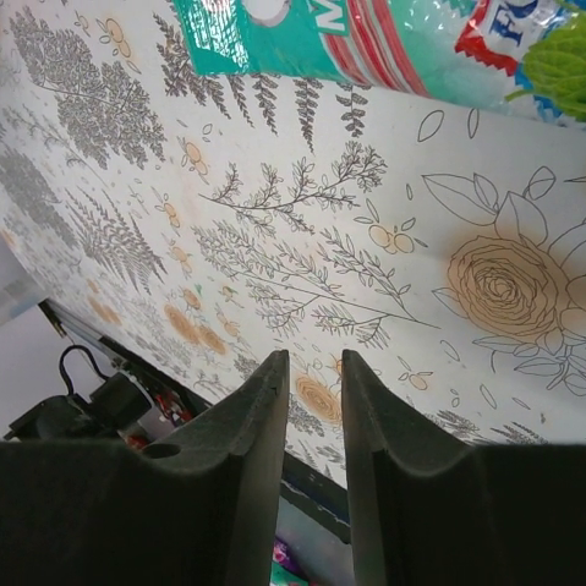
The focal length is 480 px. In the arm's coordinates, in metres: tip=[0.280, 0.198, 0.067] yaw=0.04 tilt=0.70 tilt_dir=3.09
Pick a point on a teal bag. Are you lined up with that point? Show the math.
Teal bag: pixel (416, 42)
Going straight down, the gripper lands at: (409, 267)
Offset right in the picture ≈ 0.002 m
Offset up in the picture ≈ 0.084 m
Picture right, in the arm's axes = (cos(yaw), sin(yaw)) = (cos(0.04), sin(0.04)) = (0.999, 0.040)
Picture up, in the arm's axes = (-sin(yaw), cos(yaw)) = (-0.040, 0.999)
Move = offset right × picture right + offset up × picture up = 0.002 × (0.999, 0.040) + 0.084 × (-0.040, 0.999) = (-0.001, 0.084) m
New position = tip + move = (0.280, 0.198) + (-0.001, 0.084) = (0.279, 0.282) m
Distance to move = √((-0.001)² + 0.084²) = 0.084 m
Lined up (within 0.02 m)? 0.084 ≥ 0.02, so no
